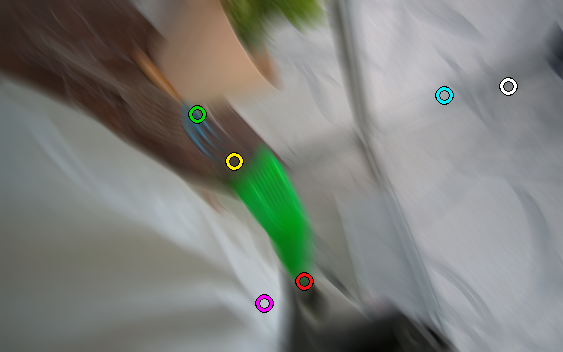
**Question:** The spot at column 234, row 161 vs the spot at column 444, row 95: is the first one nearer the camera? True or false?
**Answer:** True

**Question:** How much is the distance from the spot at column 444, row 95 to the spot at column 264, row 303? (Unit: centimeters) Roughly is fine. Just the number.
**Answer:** 95

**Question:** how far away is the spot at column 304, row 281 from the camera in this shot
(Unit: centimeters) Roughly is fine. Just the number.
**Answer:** 19

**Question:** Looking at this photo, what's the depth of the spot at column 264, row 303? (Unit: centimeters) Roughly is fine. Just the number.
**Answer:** 8

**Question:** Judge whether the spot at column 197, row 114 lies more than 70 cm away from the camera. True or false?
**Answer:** False

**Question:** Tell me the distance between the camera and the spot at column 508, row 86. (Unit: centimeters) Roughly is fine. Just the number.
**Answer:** 67

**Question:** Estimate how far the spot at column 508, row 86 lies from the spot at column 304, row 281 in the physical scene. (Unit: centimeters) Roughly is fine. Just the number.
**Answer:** 98

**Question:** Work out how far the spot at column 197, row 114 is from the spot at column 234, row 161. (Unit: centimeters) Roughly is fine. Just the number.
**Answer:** 15

